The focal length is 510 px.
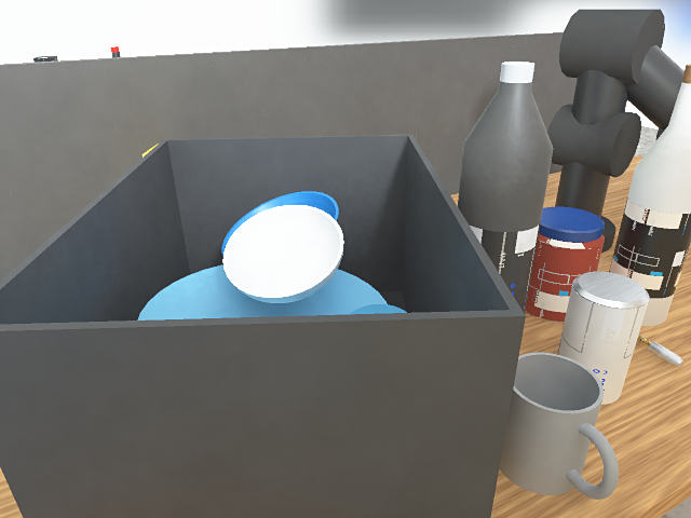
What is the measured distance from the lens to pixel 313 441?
11.92 inches

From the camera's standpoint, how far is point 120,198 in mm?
471

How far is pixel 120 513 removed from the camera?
32.6cm

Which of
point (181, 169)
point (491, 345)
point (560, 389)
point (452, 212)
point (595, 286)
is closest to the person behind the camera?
point (491, 345)

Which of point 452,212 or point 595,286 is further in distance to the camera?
point 595,286

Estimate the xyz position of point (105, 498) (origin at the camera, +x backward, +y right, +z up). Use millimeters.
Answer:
(-319, -149, -149)

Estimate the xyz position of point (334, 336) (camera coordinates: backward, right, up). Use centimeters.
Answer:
(-26.9, -0.6, -4.0)

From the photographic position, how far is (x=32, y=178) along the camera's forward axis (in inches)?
31.67

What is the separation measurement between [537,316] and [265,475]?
44.8 cm

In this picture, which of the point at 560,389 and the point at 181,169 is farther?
the point at 181,169

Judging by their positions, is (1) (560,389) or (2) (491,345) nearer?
(2) (491,345)

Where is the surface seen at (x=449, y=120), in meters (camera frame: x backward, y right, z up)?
(-1.139, 0.231, 0.308)

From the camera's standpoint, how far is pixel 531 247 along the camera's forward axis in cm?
54.0

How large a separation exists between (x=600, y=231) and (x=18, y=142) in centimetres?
82.5

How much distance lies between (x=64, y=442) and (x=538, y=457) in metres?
0.340

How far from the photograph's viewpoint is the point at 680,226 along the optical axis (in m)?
0.576

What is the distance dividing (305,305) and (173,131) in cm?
51.6

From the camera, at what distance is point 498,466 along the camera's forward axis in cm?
31.7

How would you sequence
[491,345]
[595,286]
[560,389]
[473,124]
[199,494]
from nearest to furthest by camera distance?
[491,345] < [199,494] < [560,389] < [595,286] < [473,124]

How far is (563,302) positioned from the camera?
0.626 metres

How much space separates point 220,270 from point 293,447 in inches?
10.60

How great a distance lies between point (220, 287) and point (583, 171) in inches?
22.63

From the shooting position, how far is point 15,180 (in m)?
0.794
